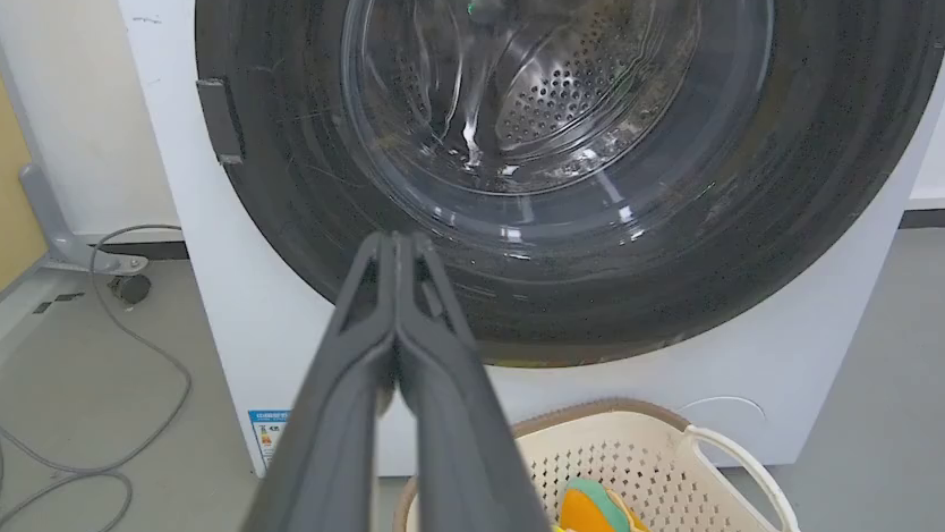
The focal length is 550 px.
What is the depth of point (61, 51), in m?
0.94
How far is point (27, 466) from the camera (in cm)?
73.1
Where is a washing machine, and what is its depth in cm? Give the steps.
Position in the image: (561, 44)
Edges: (160, 147), (925, 147)
Apparent span = 925 - 160 = 765 px
Physical span ~ 60.1 cm
Distance from the camera = focal length * physical span / apparent span = 550 * 60.1 / 765 = 43.2 cm
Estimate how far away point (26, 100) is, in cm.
98.0
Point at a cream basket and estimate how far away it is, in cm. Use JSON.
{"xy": [621, 444], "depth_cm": 54.9}
